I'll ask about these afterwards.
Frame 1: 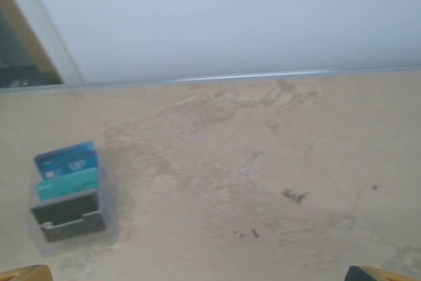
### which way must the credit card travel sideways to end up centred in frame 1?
right

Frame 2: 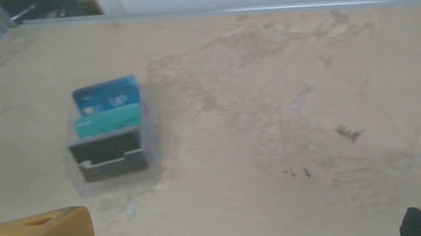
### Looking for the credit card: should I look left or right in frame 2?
left

